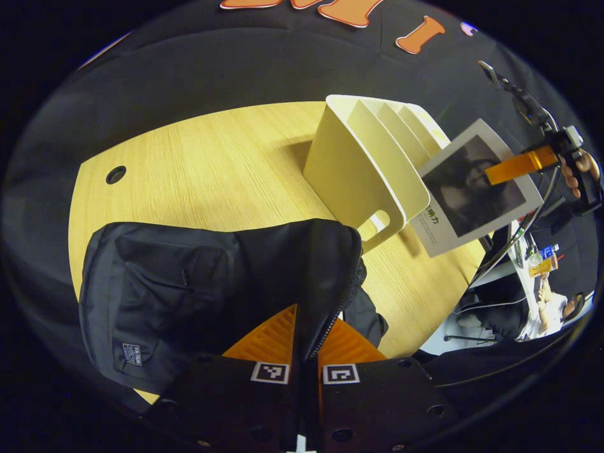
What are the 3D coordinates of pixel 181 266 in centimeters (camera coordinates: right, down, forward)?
(-17.9, 6.7, 25.9)

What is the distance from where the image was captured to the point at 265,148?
0.42 meters

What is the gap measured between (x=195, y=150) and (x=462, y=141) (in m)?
0.51

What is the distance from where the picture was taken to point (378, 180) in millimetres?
243

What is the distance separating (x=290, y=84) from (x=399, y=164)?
435mm

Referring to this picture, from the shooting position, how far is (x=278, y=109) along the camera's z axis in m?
0.51

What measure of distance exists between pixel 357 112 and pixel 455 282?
0.47 metres

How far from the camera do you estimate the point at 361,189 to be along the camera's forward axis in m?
0.28

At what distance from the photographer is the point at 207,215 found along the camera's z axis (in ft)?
1.04

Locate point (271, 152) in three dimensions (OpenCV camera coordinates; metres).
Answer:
(-0.067, -0.183, 0.414)

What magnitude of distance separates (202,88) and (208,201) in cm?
33.9

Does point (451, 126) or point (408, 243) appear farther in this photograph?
point (451, 126)

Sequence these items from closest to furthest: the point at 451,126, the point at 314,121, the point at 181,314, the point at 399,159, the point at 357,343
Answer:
the point at 357,343 < the point at 181,314 < the point at 399,159 < the point at 314,121 < the point at 451,126

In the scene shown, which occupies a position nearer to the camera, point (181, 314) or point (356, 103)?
point (181, 314)

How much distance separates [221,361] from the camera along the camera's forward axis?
0.07 meters

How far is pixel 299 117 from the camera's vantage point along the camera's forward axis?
50.6 cm

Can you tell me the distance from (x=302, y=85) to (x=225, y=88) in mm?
233

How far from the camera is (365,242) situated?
329 mm

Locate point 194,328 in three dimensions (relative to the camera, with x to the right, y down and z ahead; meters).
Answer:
(-0.153, 0.163, 0.225)

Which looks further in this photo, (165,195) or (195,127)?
(195,127)

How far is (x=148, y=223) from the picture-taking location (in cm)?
25.3

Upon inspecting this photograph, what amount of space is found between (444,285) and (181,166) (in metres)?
0.63

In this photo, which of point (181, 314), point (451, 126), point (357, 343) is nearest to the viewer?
point (357, 343)
